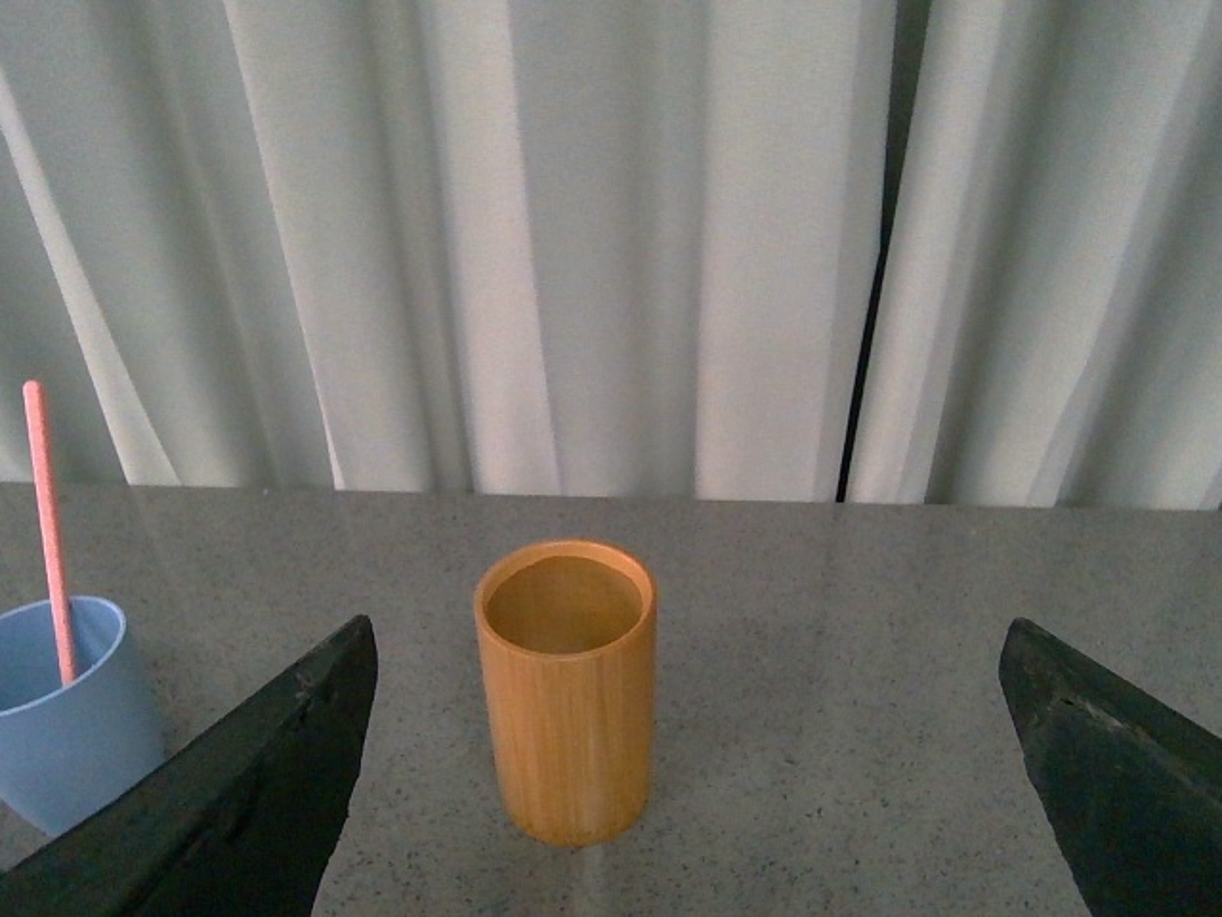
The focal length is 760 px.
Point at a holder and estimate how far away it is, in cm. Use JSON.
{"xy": [568, 690], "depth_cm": 30.8}
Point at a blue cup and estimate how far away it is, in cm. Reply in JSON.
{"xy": [67, 726], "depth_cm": 33.1}
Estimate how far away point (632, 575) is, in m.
0.351
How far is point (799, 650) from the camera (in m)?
0.490
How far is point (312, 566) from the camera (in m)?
0.572
